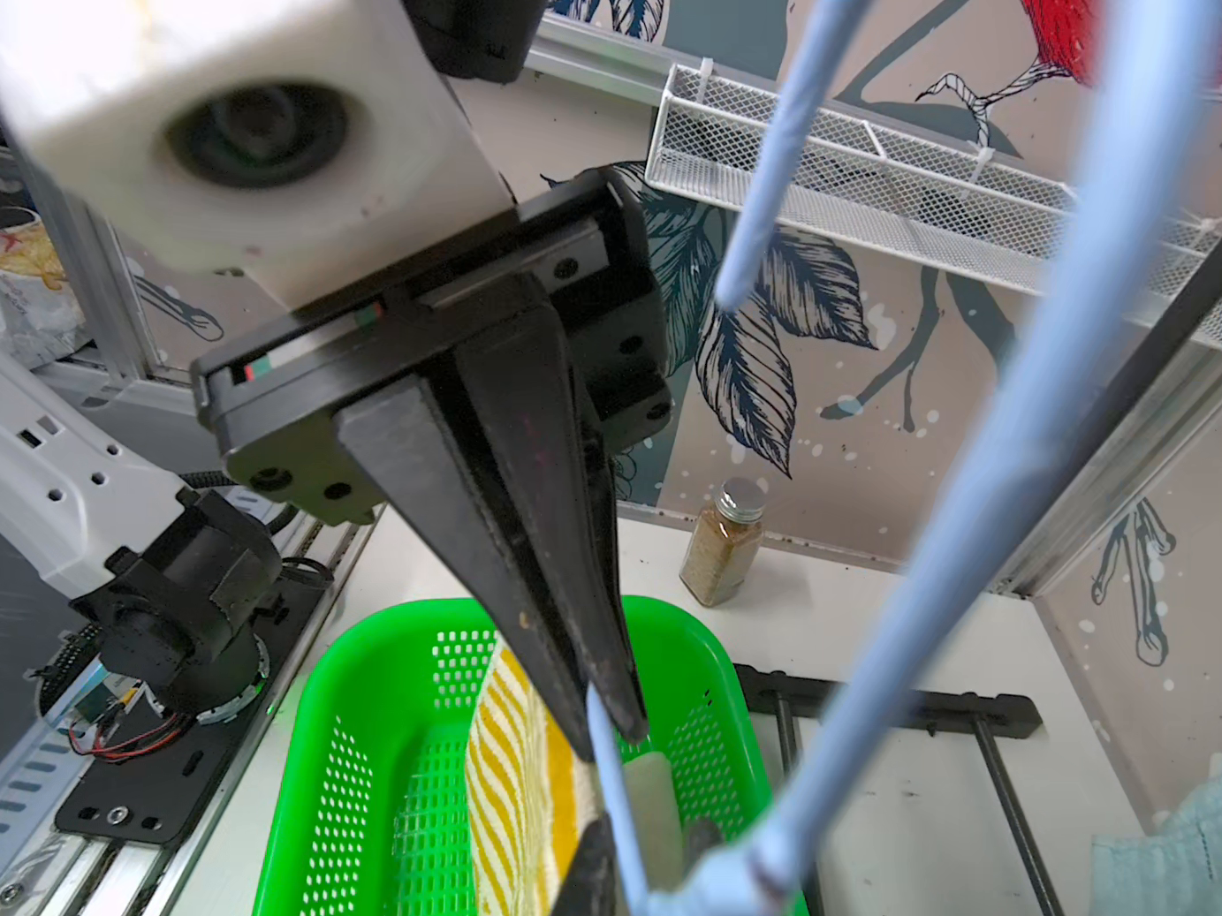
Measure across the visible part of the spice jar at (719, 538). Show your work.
True size ~ 6.1 cm
Edges: (693, 530), (758, 550)
Size in the image = sqrt((758 - 693)**2 + (550 - 530)**2) = 68 px
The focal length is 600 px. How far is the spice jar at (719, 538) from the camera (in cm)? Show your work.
Distance from the camera = focal length * true size / size in the image = 600 * 6.1 / 68 = 53.8 cm
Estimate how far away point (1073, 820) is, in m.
0.502
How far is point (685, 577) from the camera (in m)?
0.581
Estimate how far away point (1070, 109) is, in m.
0.448
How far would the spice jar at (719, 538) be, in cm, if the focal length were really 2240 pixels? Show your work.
Distance from the camera = focal length * true size / size in the image = 2240 * 6.1 / 68 = 200.9 cm
